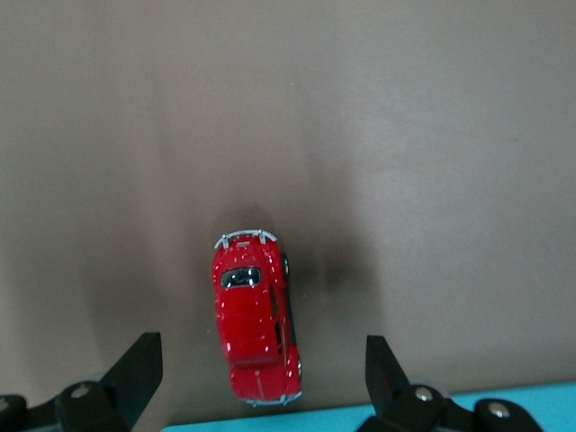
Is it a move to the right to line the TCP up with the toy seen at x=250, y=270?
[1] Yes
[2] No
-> 2
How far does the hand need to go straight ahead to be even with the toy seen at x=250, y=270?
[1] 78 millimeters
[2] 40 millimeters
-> 2
